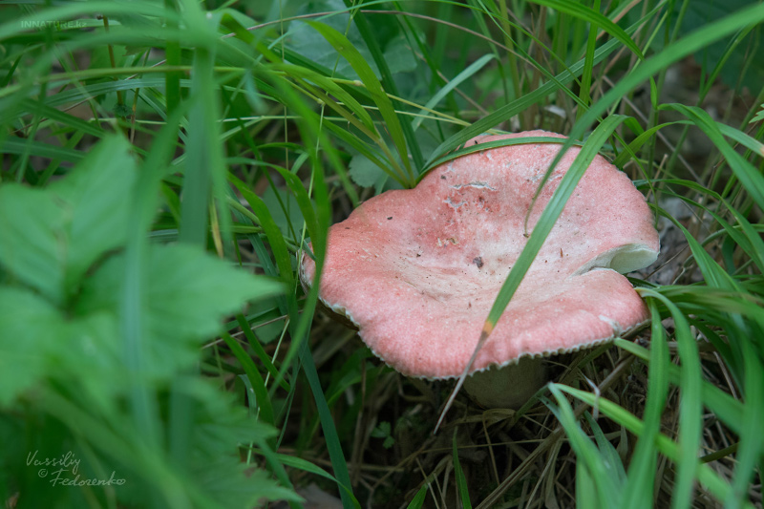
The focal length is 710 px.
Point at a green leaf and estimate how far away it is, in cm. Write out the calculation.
Pixel: (178, 300)
Endpoints: (76, 307), (281, 290)
Apparent span = sqrt((281 - 76)^2 + (307 - 290)^2) = 206 px
Physical span: about 4.2 cm
Distance from the camera = focal length * physical span / apparent span = 710 * 4.2 / 206 = 14.5 cm
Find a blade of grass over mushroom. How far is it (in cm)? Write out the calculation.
Pixel: (540, 238)
Endpoints: (436, 430), (614, 115)
Apparent span = sqrt((614 - 436)^2 + (430 - 115)^2) = 362 px
Physical span: about 9.9 cm
Distance from the camera = focal length * physical span / apparent span = 710 * 9.9 / 362 = 19.4 cm
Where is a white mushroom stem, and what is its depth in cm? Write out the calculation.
Pixel: (507, 384)
Endpoints: (468, 393), (545, 372)
Apparent span = sqrt((545 - 468)^2 + (393 - 372)^2) = 80 px
Physical span: about 2.8 cm
Distance from the camera = focal length * physical span / apparent span = 710 * 2.8 / 80 = 24.8 cm
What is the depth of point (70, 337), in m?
0.143
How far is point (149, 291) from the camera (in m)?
0.150
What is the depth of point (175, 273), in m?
0.151
